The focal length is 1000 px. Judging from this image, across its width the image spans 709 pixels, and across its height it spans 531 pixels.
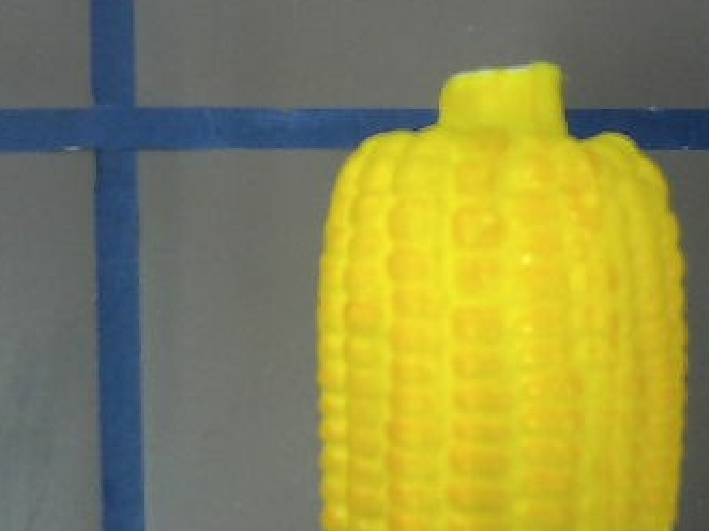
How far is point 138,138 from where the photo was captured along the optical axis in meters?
0.239

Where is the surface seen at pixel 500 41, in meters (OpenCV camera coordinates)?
(0.035, -0.054, 0.241)

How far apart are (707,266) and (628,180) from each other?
12.5 centimetres

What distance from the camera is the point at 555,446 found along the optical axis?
120 mm

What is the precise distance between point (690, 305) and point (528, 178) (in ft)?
0.443

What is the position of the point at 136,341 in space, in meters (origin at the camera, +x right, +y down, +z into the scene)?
(-0.052, 0.018, 0.239)

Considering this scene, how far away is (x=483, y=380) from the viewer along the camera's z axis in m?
0.120

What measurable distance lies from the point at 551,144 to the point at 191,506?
148 mm

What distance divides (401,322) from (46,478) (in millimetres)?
146

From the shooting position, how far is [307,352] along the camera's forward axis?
0.240 meters

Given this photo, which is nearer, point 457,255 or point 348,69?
point 457,255

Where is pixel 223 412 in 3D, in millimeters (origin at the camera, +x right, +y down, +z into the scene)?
(-31, 35, 240)

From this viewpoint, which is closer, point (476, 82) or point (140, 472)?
point (476, 82)

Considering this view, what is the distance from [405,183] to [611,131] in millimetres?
129

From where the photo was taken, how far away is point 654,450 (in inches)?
4.98

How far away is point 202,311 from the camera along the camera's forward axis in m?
0.240

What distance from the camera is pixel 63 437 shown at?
0.784 ft

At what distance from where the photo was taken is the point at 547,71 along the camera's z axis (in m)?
0.137

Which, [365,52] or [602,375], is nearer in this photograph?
[602,375]

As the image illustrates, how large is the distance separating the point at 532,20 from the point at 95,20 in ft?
0.339

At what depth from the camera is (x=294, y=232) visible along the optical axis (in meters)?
0.240
